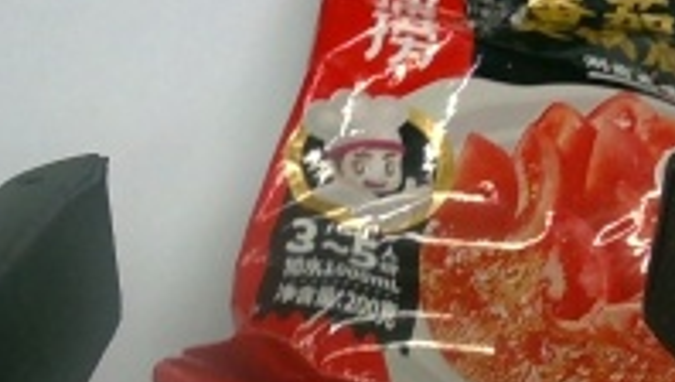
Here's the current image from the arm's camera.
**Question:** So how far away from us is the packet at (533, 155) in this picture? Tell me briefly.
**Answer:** Depth: 18.0 cm.

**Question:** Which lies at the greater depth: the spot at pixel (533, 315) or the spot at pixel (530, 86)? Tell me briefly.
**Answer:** The spot at pixel (530, 86), by depth.

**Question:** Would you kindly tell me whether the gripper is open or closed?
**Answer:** The gripper is open.

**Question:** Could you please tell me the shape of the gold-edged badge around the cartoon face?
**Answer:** The badge is round.

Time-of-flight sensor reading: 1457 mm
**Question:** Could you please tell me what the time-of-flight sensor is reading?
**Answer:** The time-of-flight sensor is reading 1457 mm.

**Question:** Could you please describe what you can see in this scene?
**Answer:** A shiny red and black food packet lies on a plain, pale surface. Its front shows a cartoon chef, some Chinese writing and a picture of cut tomatoes. Dark gripper fingers can be seen at the left and right edges of the view.

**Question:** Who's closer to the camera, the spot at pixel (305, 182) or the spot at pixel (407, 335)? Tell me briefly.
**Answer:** The spot at pixel (407, 335) is closest.

